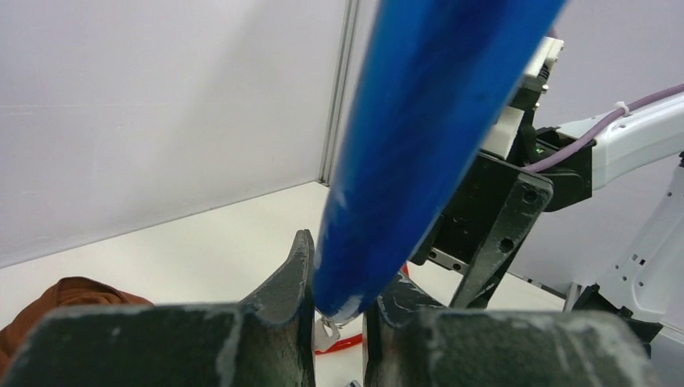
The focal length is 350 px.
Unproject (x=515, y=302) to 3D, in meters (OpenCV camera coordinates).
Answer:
(0.325, 0.210, 0.672)

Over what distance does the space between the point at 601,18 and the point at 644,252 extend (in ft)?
1.485

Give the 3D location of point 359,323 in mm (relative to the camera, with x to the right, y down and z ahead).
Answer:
(19, 203, 548)

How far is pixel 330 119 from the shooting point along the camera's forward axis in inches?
41.42

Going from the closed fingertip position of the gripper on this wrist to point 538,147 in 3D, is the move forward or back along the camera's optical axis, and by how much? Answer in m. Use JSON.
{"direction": "forward", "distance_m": 0.161}

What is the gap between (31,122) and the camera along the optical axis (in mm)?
512

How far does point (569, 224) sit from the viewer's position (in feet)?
2.459

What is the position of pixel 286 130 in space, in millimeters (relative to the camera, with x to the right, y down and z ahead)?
(-162, -172, 931)

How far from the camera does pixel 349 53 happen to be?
985mm

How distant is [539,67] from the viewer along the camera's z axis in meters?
0.198

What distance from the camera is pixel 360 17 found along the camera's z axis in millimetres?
952

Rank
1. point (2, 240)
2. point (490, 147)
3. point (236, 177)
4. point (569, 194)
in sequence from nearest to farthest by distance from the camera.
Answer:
point (490, 147) < point (569, 194) < point (2, 240) < point (236, 177)

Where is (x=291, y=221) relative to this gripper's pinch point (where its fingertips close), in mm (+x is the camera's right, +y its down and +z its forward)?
(-128, 43, 659)

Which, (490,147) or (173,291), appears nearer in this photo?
(490,147)

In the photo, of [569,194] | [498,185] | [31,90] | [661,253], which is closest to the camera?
[498,185]

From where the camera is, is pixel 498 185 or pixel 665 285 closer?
pixel 498 185

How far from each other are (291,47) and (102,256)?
597 mm

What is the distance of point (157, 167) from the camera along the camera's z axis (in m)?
0.690

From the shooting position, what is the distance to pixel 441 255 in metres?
0.264

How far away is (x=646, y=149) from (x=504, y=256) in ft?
0.763

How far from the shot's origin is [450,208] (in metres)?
0.244

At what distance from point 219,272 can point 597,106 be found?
2.531 feet

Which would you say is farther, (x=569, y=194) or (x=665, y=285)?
(x=665, y=285)

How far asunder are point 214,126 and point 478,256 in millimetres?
686

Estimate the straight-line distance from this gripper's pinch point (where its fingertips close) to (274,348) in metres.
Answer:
0.101

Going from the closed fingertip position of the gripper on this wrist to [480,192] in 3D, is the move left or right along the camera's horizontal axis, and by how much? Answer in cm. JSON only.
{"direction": "right", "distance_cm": 9.0}

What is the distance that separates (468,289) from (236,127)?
28.07 inches
